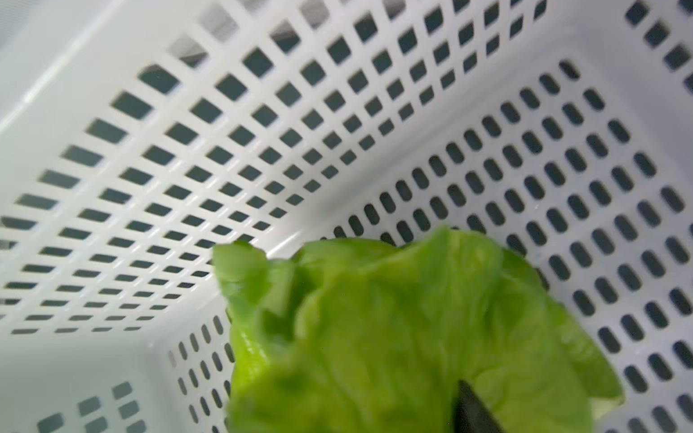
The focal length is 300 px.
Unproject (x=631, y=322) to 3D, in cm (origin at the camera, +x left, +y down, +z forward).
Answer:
(-12.1, 4.2, 11.8)

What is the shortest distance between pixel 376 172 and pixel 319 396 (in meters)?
0.113

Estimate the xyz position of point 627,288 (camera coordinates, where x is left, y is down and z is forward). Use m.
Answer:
(-0.119, 0.029, 0.119)

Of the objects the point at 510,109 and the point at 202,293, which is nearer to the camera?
the point at 510,109

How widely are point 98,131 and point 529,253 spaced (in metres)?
0.166

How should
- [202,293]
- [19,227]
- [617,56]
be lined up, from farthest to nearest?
[202,293]
[617,56]
[19,227]

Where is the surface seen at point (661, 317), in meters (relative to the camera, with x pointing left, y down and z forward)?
(-0.131, 0.039, 0.114)

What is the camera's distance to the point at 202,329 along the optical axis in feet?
0.595

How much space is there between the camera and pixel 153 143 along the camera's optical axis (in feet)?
0.335

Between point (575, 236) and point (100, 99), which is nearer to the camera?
point (100, 99)

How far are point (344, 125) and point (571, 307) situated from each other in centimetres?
12.7

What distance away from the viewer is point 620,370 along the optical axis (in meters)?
0.118

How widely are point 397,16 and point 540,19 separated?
0.231ft

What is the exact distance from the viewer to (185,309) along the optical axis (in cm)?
18.1

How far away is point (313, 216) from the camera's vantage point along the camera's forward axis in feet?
0.543

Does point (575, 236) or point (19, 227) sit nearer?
point (19, 227)

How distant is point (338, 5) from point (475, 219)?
0.101 meters

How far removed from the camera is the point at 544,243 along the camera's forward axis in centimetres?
13.1

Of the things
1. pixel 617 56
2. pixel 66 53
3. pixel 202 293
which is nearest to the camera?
pixel 66 53

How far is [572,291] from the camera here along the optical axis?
0.125 metres

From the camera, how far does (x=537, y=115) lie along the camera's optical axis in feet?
0.449

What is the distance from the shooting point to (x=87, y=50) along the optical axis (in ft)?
0.248

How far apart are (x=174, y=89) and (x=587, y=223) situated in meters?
0.165
